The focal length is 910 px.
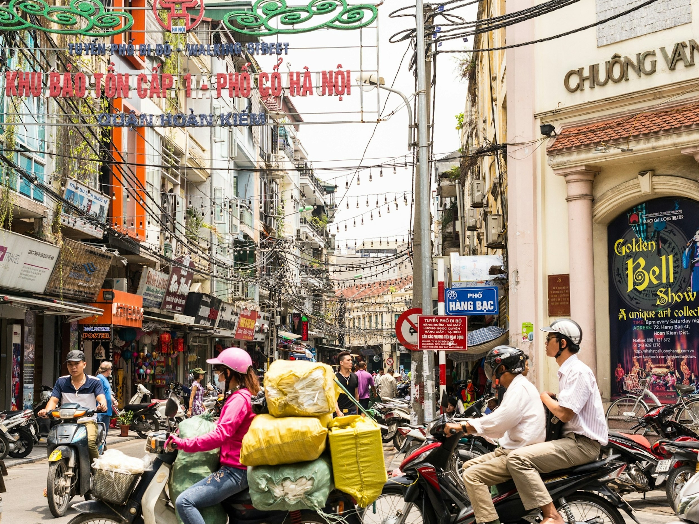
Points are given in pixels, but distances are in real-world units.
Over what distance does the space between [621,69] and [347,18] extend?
4.72 meters

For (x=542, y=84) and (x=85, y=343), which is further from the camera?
(x=85, y=343)

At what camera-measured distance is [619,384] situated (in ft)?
53.4

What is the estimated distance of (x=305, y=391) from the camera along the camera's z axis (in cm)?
549

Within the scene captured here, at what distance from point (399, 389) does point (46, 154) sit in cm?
2891

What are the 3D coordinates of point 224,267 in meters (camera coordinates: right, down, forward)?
(-4.63, 0.20, 33.59)

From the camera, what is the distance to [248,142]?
44.6m

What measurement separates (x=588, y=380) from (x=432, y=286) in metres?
11.6

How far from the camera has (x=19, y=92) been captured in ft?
50.6

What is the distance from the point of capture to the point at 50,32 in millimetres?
15886

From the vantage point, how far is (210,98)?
17.2 metres

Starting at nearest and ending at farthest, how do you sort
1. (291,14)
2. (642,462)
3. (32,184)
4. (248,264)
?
1. (642,462)
2. (291,14)
3. (32,184)
4. (248,264)

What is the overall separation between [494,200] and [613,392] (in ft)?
34.4

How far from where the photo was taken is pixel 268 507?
5482mm

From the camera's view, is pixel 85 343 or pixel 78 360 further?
pixel 85 343

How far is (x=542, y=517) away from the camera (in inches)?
264

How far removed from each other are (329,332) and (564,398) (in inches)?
2478

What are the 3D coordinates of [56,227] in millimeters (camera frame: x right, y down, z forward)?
(-6647, -791, 20329)

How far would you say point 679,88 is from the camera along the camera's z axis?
50.1 feet

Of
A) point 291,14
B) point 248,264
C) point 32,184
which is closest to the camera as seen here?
point 291,14

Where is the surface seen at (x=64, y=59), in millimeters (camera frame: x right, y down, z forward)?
(-6674, -4746, 21054)

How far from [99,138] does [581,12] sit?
11501mm

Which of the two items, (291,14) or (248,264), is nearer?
(291,14)
